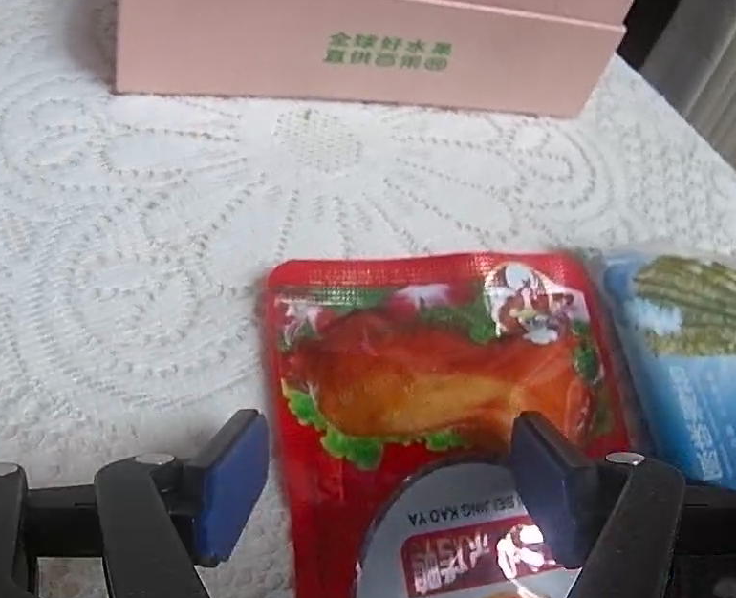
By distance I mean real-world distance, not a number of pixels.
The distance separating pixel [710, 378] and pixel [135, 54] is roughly 9 in.
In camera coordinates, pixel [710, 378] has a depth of 8 in.
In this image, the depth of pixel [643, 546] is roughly 3 in.
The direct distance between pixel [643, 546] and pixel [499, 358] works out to 4 in.
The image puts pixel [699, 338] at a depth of 8 in.
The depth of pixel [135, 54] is 9 in.
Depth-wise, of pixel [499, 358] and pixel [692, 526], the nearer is pixel [692, 526].
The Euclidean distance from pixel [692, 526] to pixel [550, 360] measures 4 in.
